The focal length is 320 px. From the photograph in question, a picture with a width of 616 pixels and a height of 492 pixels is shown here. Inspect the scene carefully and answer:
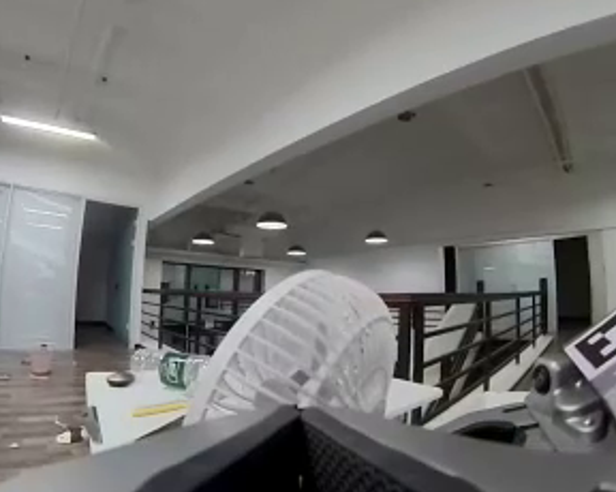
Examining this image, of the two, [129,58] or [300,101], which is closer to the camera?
[300,101]

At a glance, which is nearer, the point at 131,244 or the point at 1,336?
the point at 1,336

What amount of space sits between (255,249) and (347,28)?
4084 millimetres

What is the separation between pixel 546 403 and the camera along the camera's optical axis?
0.15 meters

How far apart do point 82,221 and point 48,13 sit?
9.261 ft

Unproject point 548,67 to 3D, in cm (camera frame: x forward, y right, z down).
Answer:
(279.0, 264.7, -193.9)

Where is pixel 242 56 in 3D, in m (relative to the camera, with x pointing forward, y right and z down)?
(3.039, -0.670, -1.993)

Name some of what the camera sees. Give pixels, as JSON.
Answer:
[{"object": "fan", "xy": [294, 345]}]

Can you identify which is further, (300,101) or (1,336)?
(1,336)

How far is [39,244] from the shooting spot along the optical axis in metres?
3.62

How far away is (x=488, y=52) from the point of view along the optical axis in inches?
51.99

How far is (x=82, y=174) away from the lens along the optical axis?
402.0cm

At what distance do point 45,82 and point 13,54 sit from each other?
59.3cm

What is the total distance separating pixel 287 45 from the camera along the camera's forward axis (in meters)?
2.52

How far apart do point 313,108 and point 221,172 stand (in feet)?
4.40

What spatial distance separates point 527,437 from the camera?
14.8 cm

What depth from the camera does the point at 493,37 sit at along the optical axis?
130.4 cm

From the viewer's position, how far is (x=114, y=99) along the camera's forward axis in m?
3.73
